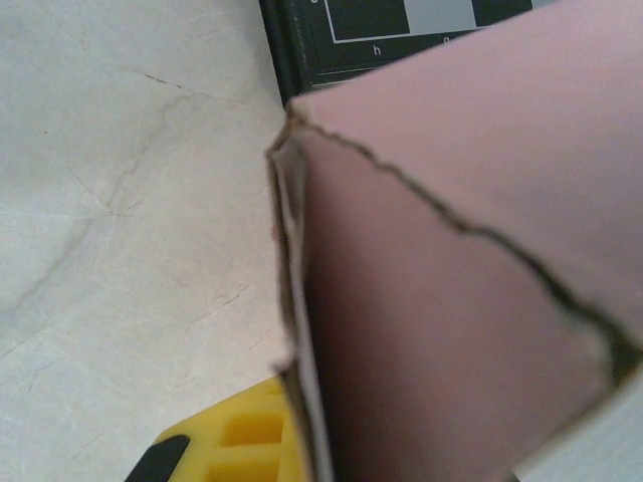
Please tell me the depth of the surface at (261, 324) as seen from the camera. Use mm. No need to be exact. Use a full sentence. The surface at (261, 324) lies at roughly 209 millimeters from the camera.
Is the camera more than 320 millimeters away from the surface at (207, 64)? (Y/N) N
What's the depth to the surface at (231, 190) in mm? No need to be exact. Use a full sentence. The estimated depth of the surface at (231, 190) from the camera is 203 millimeters.
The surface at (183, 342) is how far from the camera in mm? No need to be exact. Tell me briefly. The surface at (183, 342) sits 197 millimeters from the camera.
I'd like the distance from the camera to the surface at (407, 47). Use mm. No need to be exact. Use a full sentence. The surface at (407, 47) appears at a camera distance of 187 millimeters.
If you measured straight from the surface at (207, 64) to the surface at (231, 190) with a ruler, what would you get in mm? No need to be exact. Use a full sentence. In the real scene, the surface at (207, 64) and the surface at (231, 190) are separated by 64 millimeters, point to point.
